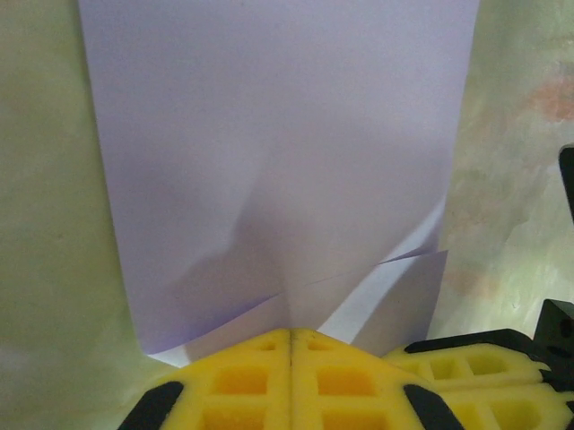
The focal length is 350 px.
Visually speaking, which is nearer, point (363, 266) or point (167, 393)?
point (167, 393)

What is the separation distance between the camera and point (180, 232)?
71mm

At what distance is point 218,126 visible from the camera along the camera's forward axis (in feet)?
0.232

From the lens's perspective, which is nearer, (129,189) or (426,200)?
(129,189)

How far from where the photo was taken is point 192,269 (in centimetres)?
7.4

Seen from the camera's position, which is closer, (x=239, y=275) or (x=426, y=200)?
(x=239, y=275)

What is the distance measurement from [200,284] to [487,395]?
7.8 centimetres

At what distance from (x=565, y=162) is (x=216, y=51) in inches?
4.09

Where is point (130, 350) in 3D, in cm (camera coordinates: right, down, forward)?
(-3.1, 2.7, 7.0)

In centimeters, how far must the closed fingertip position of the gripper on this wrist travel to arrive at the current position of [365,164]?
4.9

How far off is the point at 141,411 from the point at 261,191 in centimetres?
4.7

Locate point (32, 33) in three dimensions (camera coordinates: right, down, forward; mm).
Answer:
(-37, -27, 51)

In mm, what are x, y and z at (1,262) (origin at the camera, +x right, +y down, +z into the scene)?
(-45, 7, 54)

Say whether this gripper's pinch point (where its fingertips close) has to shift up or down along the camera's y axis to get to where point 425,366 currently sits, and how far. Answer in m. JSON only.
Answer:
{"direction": "down", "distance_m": 0.017}

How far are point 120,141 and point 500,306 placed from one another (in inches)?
7.84

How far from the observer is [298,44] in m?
0.078

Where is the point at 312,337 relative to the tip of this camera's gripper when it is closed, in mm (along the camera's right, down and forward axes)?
(5, 0, -11)

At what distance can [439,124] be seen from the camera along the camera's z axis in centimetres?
11.7

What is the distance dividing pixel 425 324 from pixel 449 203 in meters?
0.048

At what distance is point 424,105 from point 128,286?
0.321 ft

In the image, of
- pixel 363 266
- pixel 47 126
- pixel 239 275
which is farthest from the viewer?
pixel 363 266

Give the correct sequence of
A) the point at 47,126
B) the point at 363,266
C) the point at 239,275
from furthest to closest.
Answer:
the point at 363,266 > the point at 239,275 > the point at 47,126

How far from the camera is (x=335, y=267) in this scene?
100mm

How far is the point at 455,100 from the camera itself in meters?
0.120

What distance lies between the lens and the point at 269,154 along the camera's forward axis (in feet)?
0.260

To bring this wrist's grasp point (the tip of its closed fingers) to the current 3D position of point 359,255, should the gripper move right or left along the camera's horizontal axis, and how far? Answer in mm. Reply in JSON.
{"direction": "right", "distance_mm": 20}

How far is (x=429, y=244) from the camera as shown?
0.127 meters
